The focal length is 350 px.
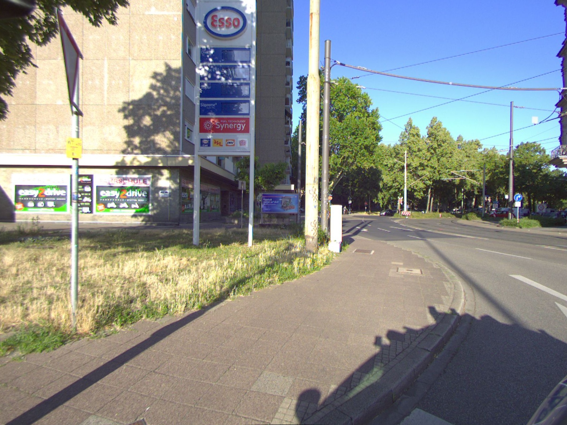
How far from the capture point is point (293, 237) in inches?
474

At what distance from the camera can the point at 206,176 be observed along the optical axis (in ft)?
93.7

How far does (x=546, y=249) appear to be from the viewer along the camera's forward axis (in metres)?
12.2

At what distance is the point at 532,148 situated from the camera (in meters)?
74.2

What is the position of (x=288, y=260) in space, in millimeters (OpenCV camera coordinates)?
(114, 967, 7333)

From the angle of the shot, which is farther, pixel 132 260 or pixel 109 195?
pixel 109 195

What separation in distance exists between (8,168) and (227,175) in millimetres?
14824

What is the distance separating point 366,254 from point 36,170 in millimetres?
22248

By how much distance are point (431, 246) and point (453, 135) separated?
60659 mm

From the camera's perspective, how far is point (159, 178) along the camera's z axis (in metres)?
22.2

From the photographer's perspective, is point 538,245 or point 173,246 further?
point 538,245

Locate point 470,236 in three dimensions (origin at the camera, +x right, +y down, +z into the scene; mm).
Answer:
(9665, 1167, 18018)

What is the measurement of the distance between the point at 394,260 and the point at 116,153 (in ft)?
63.4

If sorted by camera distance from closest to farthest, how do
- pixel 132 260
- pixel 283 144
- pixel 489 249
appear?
1. pixel 132 260
2. pixel 489 249
3. pixel 283 144

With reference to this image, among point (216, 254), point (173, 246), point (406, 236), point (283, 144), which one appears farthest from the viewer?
point (283, 144)

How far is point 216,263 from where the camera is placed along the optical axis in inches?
267

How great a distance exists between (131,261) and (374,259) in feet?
18.9

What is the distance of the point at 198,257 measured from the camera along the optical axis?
7670 millimetres

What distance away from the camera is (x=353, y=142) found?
2263 inches

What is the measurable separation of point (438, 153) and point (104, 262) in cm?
6513

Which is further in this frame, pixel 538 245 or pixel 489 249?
pixel 538 245

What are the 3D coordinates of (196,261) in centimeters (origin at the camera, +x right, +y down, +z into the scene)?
(-171, 93, 695)

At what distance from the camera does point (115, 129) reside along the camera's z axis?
72.9ft
